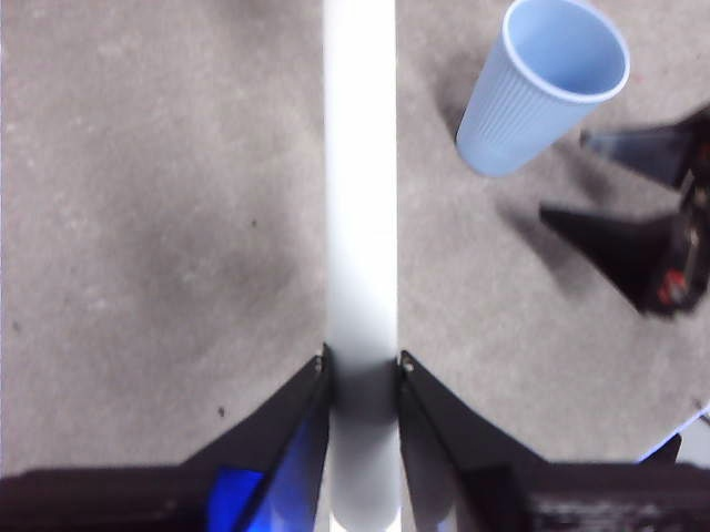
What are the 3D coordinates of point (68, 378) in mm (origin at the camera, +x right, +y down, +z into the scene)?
(-163, 62, 280)

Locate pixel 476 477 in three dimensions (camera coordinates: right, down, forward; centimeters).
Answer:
(1.6, 2.9, 7.0)

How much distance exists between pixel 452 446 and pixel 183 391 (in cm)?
24.0

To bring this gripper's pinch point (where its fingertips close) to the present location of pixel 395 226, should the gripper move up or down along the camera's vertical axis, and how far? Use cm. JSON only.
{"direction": "up", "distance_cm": 3.7}

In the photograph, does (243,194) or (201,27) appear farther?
(201,27)

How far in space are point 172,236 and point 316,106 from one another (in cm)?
14.7

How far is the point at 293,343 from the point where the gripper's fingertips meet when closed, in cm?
18.3

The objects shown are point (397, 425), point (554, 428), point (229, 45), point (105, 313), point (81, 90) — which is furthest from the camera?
point (229, 45)

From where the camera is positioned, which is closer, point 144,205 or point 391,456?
point 391,456

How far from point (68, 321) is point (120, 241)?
0.056 metres

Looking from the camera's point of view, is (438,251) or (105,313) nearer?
(105,313)

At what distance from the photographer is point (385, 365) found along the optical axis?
12.0 centimetres

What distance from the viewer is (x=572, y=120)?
30.9 cm

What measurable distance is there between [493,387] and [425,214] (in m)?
0.128

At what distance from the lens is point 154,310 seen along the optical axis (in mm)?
302

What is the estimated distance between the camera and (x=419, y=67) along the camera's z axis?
0.419m

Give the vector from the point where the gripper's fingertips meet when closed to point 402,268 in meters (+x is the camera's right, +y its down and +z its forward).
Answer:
(0.026, -0.026, 0.211)

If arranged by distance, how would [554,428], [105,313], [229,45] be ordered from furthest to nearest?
[229,45] → [554,428] → [105,313]

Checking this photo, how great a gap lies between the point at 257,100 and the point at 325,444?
0.312 meters

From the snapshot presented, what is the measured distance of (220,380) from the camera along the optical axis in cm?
29.4

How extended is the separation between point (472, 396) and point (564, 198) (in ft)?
0.583

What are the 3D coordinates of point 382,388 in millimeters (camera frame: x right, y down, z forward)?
(4, 29, 120)

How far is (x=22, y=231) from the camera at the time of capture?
305 mm

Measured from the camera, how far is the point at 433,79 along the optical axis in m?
0.417

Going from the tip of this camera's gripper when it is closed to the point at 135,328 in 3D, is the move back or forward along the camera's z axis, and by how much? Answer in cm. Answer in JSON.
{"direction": "forward", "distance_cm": 16.4}

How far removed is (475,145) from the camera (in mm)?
362

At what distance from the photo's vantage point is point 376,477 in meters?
0.120
